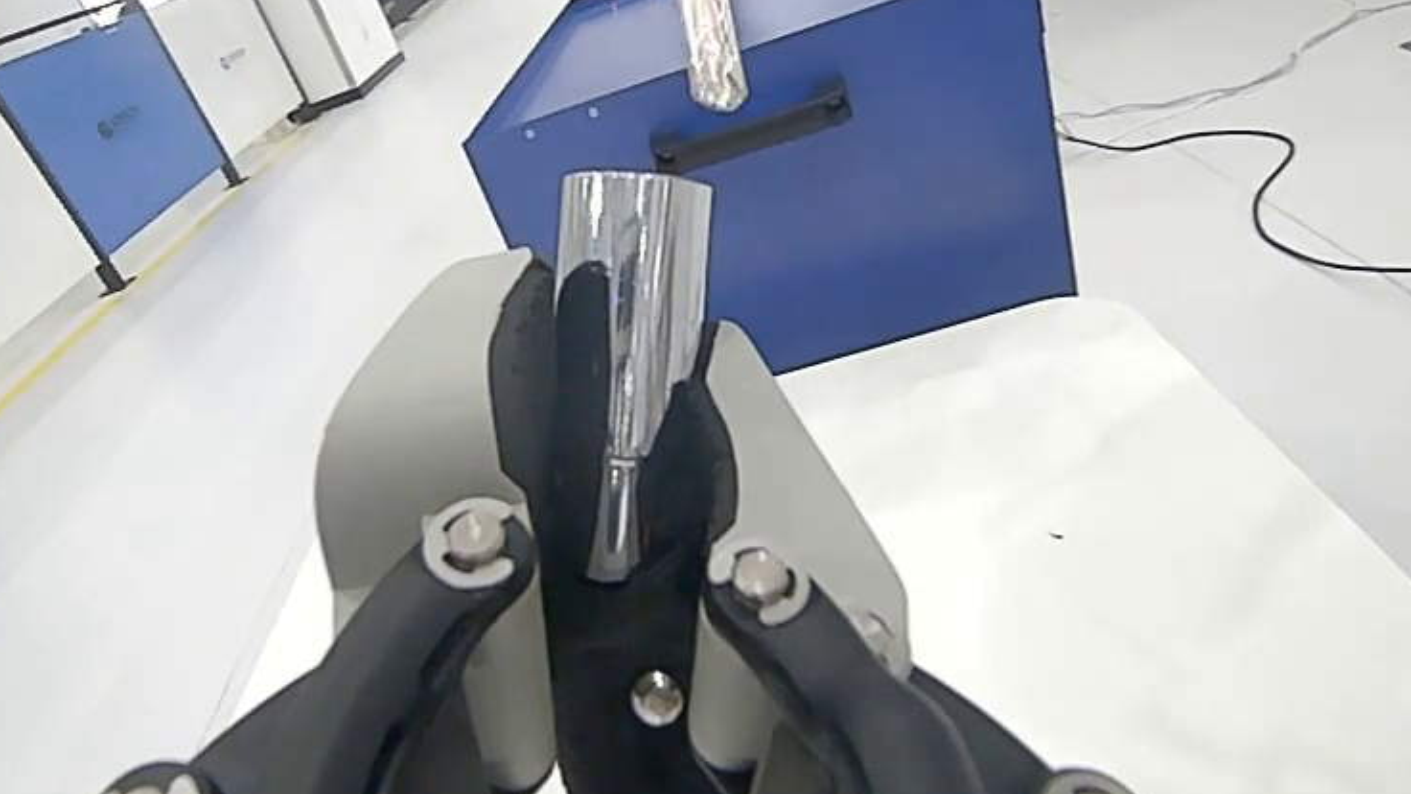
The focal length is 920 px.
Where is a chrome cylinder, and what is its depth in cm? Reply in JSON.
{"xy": [643, 229], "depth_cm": 12.0}
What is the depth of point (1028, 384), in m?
0.559
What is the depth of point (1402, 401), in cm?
119.6
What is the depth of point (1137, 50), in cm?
251.1
